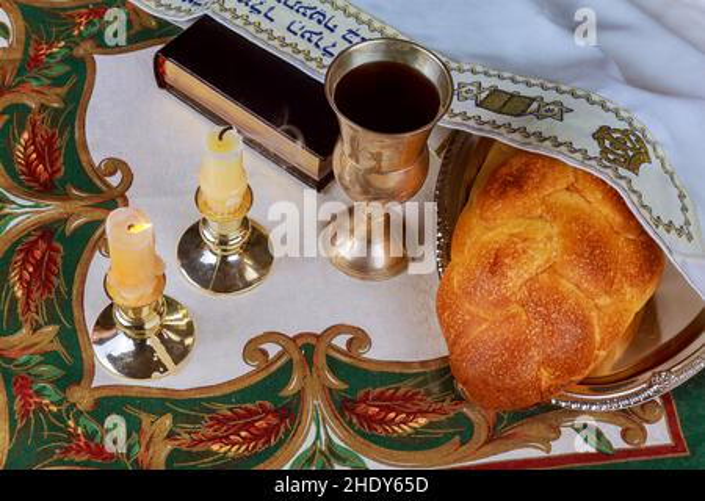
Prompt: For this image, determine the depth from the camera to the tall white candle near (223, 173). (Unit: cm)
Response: 109.1

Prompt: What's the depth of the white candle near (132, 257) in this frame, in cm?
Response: 105.4

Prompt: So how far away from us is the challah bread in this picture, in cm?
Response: 106.4

